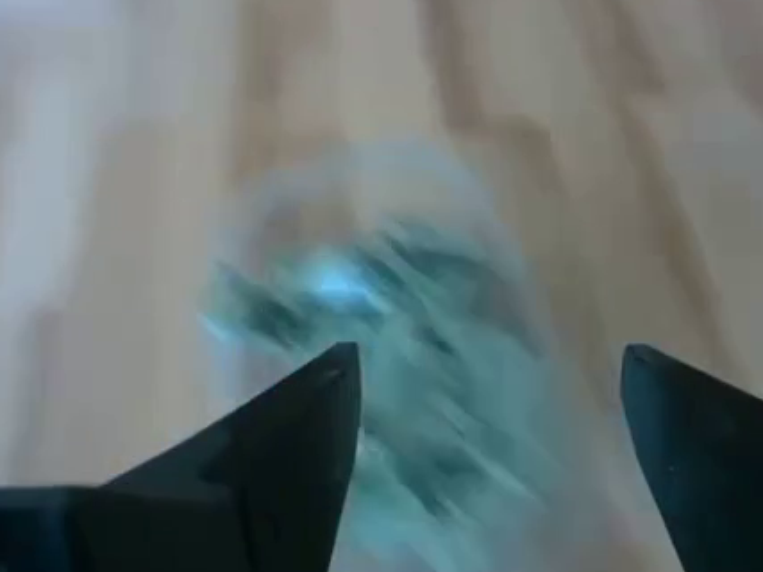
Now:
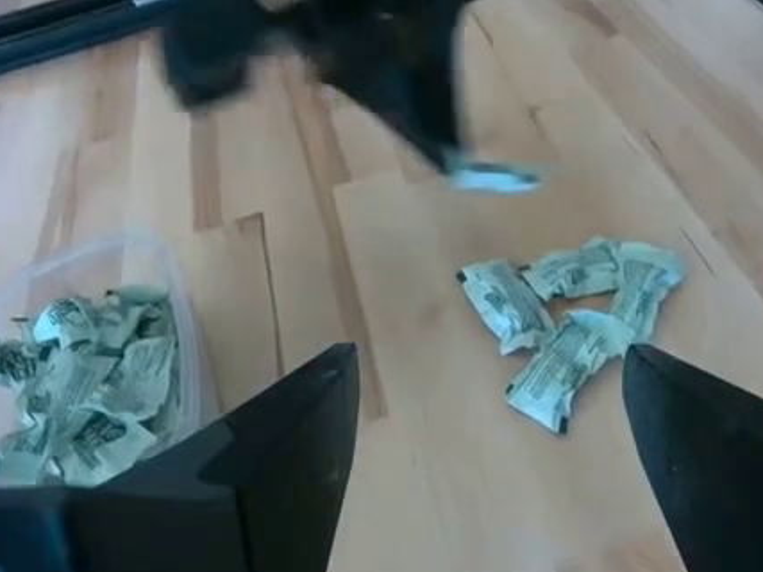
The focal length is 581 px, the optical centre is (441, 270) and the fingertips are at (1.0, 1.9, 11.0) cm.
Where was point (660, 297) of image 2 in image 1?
out of view
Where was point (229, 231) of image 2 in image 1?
[501, 139]
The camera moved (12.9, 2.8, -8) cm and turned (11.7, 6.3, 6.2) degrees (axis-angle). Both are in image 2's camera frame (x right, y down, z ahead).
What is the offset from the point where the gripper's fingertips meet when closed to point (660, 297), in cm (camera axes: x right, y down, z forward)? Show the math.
In image 1: out of view, so can't triangulate
Depth ≈ 25.9 cm
Right of the camera = (x − centre x) × depth / focal length = (660 − 441) × 25.9 / 581 = 9.8 cm
Down from the camera = (y − centre y) × depth / focal length = (297 − 270) × 25.9 / 581 = 1.2 cm
From the fingertips = (right, down, depth) − fingertips = (9.8, 1.2, 25.9) − (1.0, 1.9, 11.0) = (8.8, -0.7, 14.9) cm
Would the fingertips close on that exact spot? no
